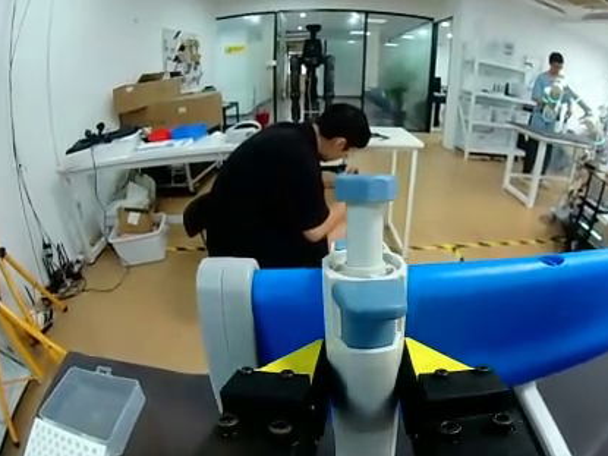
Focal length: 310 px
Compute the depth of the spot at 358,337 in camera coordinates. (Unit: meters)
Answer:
0.08
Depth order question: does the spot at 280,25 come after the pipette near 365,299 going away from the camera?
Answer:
Yes.
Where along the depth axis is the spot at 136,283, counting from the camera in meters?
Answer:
1.79
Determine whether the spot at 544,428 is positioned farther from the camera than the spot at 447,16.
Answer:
No.
